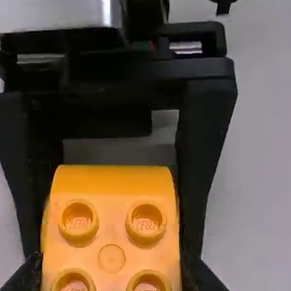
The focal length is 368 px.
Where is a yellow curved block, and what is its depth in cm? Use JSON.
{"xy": [112, 256], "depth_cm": 8.4}
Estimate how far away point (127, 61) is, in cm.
14.6
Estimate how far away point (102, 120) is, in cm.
18.9
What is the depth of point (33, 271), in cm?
8.0
